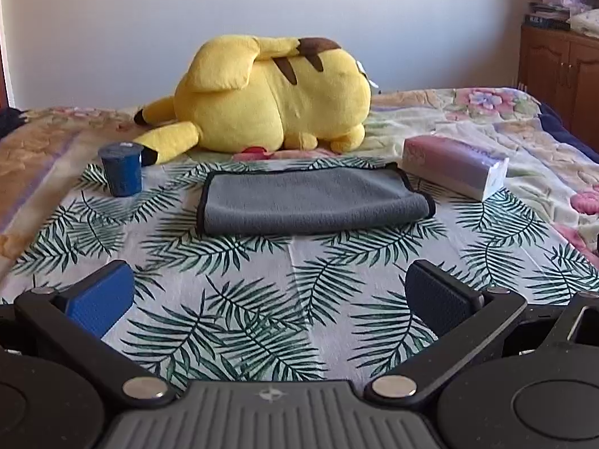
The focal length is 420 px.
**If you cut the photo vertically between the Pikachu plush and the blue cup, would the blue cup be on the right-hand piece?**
no

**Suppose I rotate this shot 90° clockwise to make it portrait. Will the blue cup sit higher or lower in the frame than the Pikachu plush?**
higher

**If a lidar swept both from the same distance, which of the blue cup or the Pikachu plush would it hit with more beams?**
the Pikachu plush

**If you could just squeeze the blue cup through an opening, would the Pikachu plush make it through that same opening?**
no

